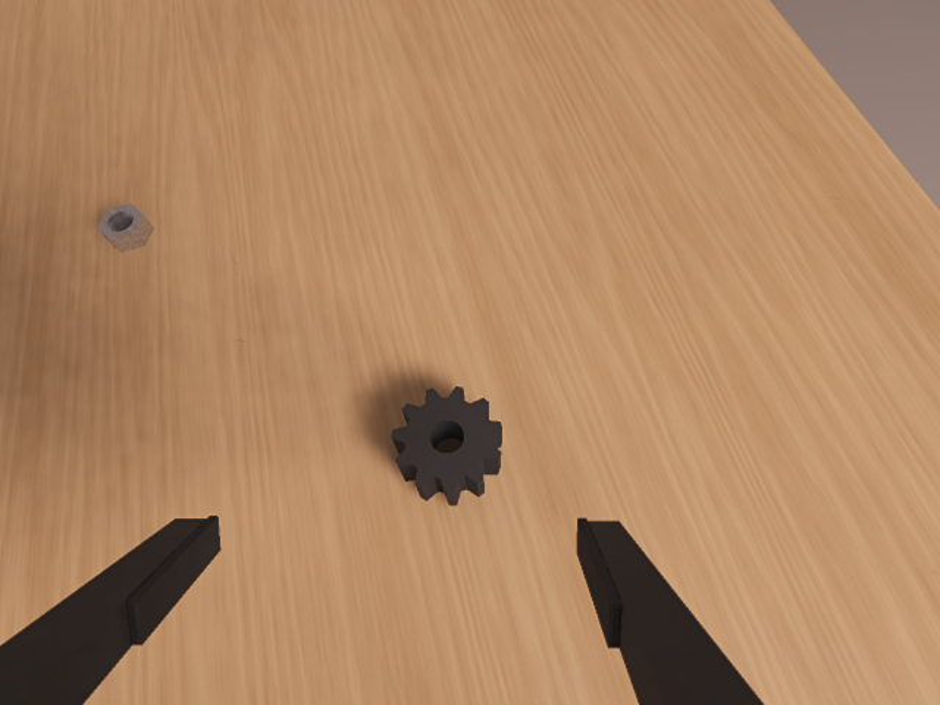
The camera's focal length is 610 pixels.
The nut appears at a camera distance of 0.246 m.
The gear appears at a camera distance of 0.193 m.
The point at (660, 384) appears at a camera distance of 0.209 m.
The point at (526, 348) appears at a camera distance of 0.217 m.
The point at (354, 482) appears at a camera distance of 0.197 m.
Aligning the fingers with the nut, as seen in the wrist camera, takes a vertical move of 0.066 m up.
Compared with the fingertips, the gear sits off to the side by 0.004 m right.
